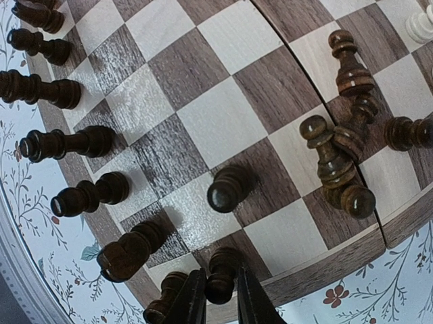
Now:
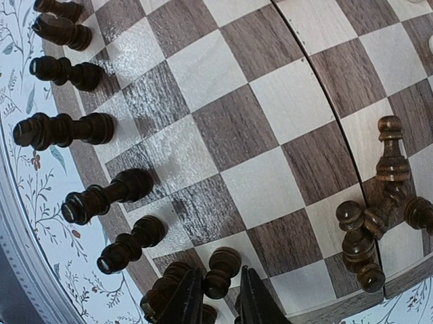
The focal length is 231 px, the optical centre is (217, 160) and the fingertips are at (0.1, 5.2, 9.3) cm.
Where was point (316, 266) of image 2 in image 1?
[295, 209]
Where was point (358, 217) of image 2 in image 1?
[325, 128]
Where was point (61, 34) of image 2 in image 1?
[36, 15]
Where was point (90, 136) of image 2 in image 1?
[57, 97]
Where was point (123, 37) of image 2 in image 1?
[90, 13]
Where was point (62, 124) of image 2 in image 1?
[31, 81]
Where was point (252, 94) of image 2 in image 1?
[200, 35]
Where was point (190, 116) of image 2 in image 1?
[146, 65]
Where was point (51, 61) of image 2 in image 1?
[26, 33]
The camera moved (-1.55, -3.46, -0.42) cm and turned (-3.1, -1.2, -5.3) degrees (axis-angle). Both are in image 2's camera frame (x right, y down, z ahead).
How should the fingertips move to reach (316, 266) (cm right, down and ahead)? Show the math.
Same point in image 1: (295, 209)
Lens distortion: too large to triangulate
Depth: about 10.1 cm
Right of the camera: about 5.0 cm
Down from the camera: about 5.4 cm
From the fingertips = (right, down, depth) - fingertips = (5.0, 5.4, 10.1) - (0.1, 5.2, 9.3) = (4.9, 0.2, 0.8) cm
Between the fingers? maybe
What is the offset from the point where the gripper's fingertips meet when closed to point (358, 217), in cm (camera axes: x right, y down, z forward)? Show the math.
Same point in image 1: (325, 128)
Lens distortion: too large to triangulate
Depth: about 7.9 cm
Right of the camera: about 5.7 cm
Down from the camera: about 2.3 cm
From the fingertips = (right, down, depth) - fingertips = (5.7, 2.3, 7.9) - (0.1, 5.2, 9.3) = (5.6, -2.9, -1.4) cm
Between the fingers? no
